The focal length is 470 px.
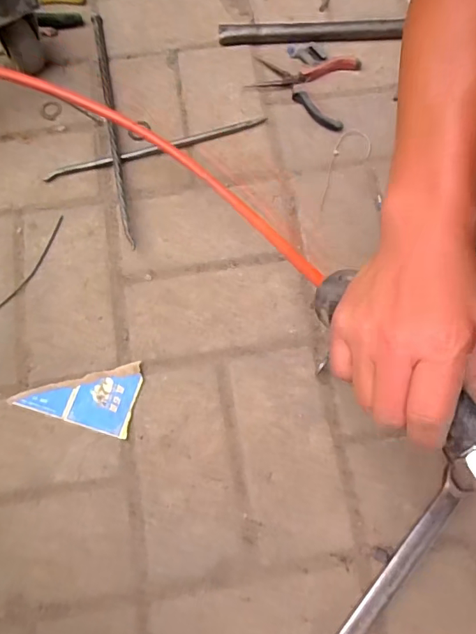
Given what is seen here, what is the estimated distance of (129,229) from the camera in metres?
0.505

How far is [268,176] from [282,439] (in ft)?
0.957

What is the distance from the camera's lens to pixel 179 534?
0.426 meters

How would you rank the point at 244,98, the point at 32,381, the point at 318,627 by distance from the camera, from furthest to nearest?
the point at 244,98, the point at 32,381, the point at 318,627

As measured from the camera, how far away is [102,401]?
0.457 m

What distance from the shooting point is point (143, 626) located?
1.327 feet

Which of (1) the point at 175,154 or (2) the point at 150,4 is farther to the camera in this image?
(2) the point at 150,4

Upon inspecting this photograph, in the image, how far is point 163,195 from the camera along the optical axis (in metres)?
0.531

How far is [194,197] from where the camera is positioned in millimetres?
530

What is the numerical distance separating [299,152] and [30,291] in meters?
0.338

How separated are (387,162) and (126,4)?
39.5 cm

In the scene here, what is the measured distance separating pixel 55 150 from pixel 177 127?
0.144 metres

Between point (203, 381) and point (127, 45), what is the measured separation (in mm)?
433

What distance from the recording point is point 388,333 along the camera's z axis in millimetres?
251

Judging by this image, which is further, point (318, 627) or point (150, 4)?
point (150, 4)

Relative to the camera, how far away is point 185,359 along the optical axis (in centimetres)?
47.4

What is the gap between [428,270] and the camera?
0.857 ft

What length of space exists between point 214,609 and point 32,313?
0.332 metres

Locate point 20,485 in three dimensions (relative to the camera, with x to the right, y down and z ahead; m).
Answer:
(-0.203, 0.157, 0.437)

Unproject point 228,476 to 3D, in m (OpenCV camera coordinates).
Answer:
(-0.009, 0.150, 0.441)

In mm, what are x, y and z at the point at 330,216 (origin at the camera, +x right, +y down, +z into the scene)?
(103, -112, 521)

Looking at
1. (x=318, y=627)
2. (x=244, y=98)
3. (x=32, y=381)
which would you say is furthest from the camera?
(x=244, y=98)

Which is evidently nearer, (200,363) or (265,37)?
(200,363)
